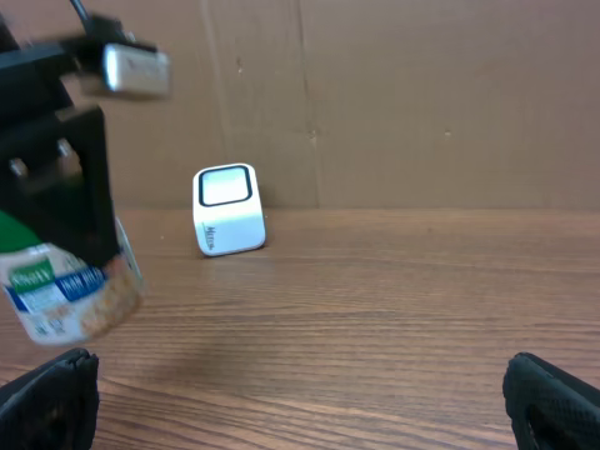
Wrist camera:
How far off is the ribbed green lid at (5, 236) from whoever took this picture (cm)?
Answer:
around 19.6 cm
